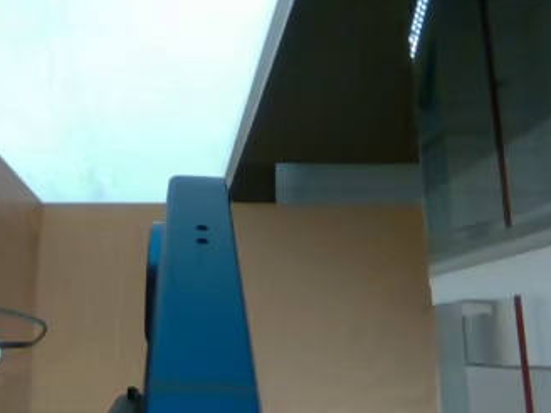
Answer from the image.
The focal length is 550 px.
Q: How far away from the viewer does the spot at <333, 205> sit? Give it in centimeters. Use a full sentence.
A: From where the picture was taken, the spot at <333, 205> is about 112.0cm away.
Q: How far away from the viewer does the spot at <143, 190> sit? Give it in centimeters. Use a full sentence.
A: From where the picture was taken, the spot at <143, 190> is about 100.1cm away.
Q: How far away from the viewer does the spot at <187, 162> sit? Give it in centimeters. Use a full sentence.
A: From where the picture was taken, the spot at <187, 162> is about 85.8cm away.
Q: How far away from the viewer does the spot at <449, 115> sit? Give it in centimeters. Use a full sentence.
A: From where the picture was taken, the spot at <449, 115> is about 340.8cm away.
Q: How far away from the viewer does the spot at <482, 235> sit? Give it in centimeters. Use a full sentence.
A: From where the picture was taken, the spot at <482, 235> is about 330.5cm away.
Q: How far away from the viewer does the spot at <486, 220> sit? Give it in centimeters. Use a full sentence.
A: From where the picture was taken, the spot at <486, 220> is about 328.7cm away.
